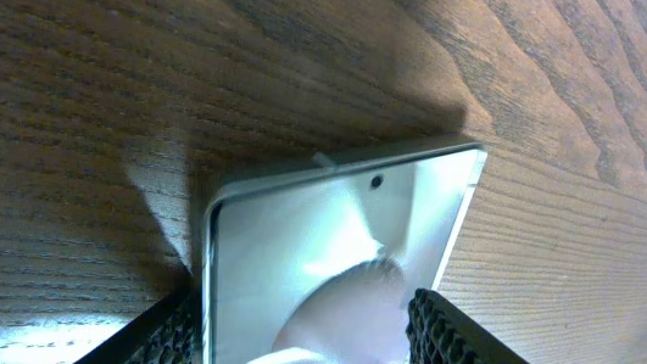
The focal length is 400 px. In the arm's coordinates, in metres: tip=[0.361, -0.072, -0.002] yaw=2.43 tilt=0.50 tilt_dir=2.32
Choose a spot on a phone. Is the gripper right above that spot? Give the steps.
Phone: pixel (332, 231)
Where the gripper would land: (288, 294)
Offset right in the image ≈ 0.012 m
Offset up in the image ≈ 0.015 m
Image right, in the arm's axes = (cos(yaw), sin(yaw)) = (cos(2.43), sin(2.43)) = (-0.757, 0.653)
Image up, in the arm's axes = (-sin(yaw), cos(yaw)) = (-0.653, -0.757)
Move = offset right × image right + offset up × image up = 0.012 × (-0.757, 0.653) + 0.015 × (-0.653, -0.757) = (-0.019, -0.004) m
Goal = tip + move = (0.361, -0.072) + (-0.019, -0.004) = (0.342, -0.076) m
Length of the move = √((-0.019)² + (-0.004)²) = 0.019 m
Lined up (within 0.02 m)? 0.019 < 0.02, so yes
